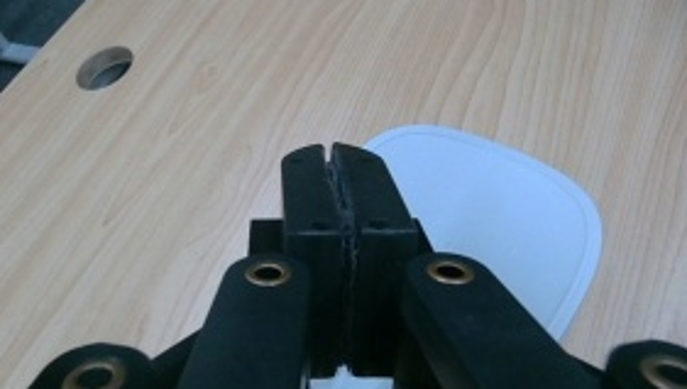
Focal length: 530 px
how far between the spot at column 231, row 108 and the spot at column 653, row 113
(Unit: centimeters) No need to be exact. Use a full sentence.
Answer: As the crow flies, the spot at column 231, row 108 to the spot at column 653, row 113 is 26 centimeters.
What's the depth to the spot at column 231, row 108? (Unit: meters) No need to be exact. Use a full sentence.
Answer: Seen from the camera, the spot at column 231, row 108 lies at a depth of 0.37 meters.
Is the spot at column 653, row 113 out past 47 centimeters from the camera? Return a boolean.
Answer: False
